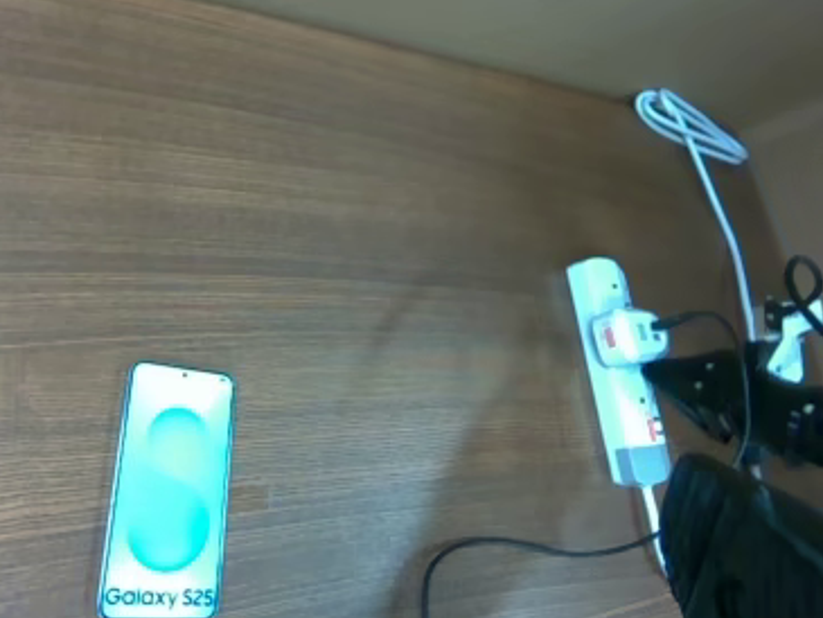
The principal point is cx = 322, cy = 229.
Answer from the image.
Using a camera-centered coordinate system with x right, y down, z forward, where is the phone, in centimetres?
(-9.0, 20.3, 41.6)
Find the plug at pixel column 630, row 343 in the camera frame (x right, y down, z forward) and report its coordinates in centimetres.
(26.8, 9.8, 62.8)
